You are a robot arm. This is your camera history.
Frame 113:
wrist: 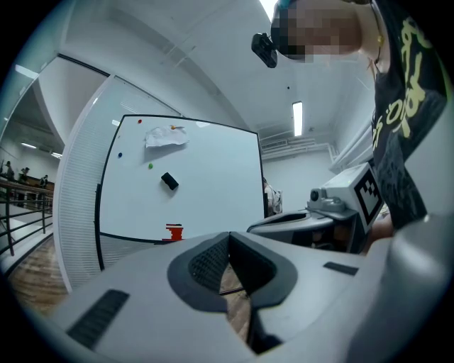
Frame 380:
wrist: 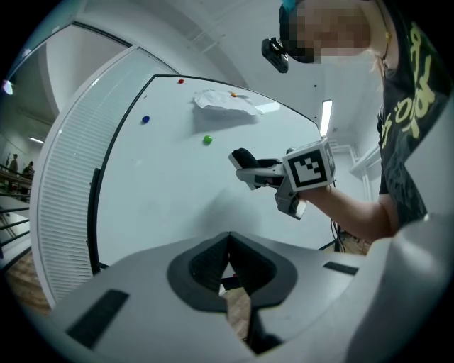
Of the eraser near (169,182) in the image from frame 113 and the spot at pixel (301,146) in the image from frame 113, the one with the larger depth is the spot at pixel (301,146) in the image from frame 113.
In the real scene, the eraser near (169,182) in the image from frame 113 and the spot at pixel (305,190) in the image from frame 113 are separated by three hundred sixty-five centimetres, point to point.
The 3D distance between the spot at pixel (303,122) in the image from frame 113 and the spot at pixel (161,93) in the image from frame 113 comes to three hundred thirty-seven centimetres.
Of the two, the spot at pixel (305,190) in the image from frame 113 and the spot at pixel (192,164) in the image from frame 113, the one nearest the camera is the spot at pixel (192,164) in the image from frame 113.
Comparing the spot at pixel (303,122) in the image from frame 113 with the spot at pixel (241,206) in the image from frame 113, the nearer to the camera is the spot at pixel (241,206) in the image from frame 113.
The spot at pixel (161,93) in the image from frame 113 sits ninety-nine centimetres from the camera.
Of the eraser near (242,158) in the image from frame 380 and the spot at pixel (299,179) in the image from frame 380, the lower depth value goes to the spot at pixel (299,179) in the image from frame 380.
